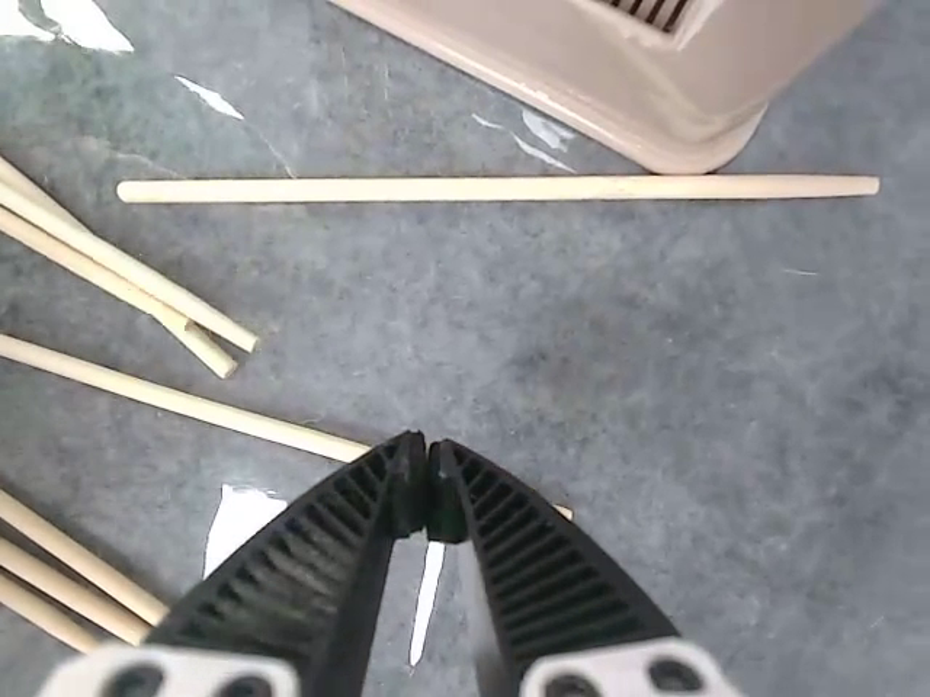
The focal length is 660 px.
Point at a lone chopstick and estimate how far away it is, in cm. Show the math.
Location: (494, 188)
Edge pixels: (116, 191), (878, 186)
Span in pixels = √((878 - 116)² + (191 - 186)²) = 762 px
Real span ≈ 19.9 cm
Depth = focal length × real span / span in pixels = 660 × 19.9 / 762 = 17.2 cm
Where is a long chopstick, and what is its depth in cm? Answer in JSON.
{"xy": [176, 397], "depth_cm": 18.3}
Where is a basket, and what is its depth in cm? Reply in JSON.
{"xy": [654, 74], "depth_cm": 13.1}
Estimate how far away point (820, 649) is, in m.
0.167
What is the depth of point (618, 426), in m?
0.171
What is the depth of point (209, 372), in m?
0.183
